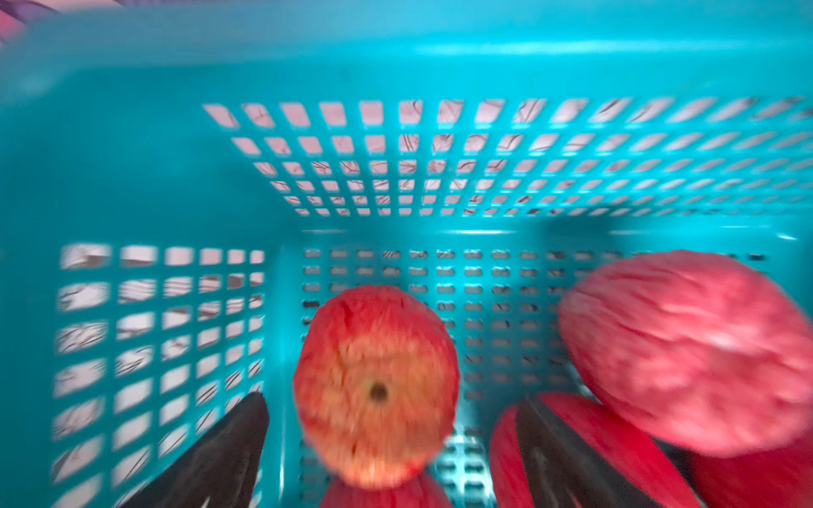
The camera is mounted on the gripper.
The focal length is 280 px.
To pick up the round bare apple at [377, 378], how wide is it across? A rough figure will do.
about 60 mm

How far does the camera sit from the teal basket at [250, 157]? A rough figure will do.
about 102 mm

